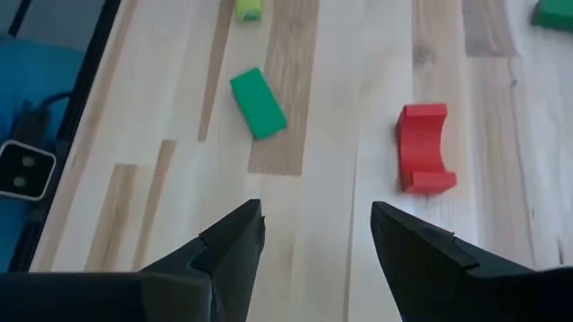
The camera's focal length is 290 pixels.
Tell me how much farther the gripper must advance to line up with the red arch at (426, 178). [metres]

0.081 m

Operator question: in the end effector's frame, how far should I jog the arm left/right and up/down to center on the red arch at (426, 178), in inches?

3.1 in right and 0.9 in down

